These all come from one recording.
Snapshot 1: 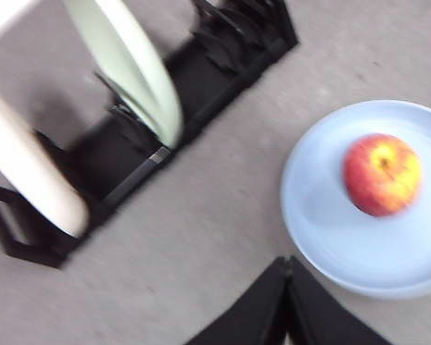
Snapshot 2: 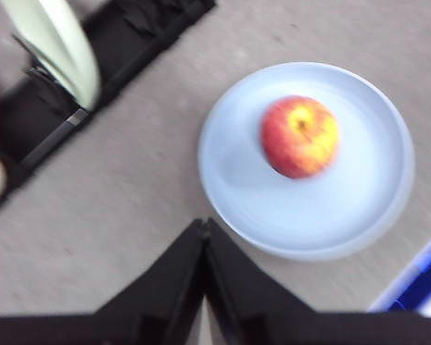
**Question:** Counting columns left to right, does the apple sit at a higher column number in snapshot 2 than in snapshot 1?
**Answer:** no

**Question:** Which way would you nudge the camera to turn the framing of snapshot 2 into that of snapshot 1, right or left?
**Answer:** left

